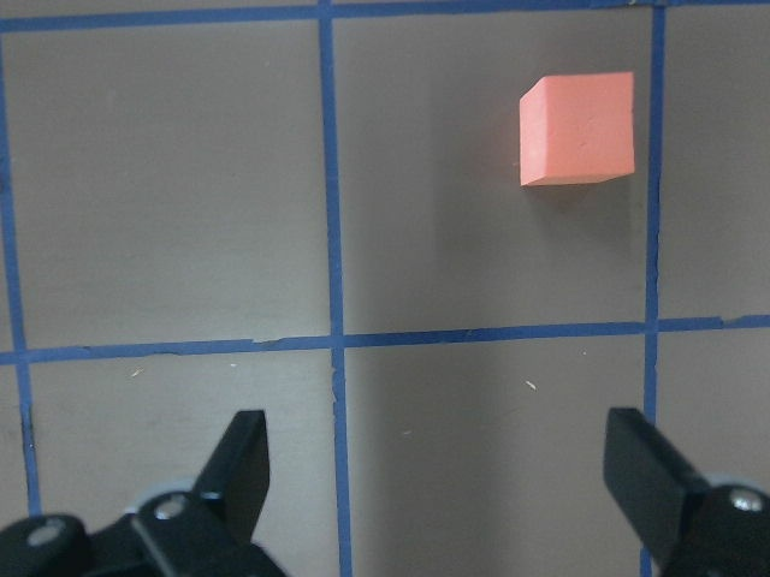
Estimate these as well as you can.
The lateral move that lines the hand up with the orange block is 9.8 cm right.
The camera's distance to the orange block comes out to 35.7 cm.
The gripper's vertical error to the orange block, expressed in its own frame, is 10.1 cm up.
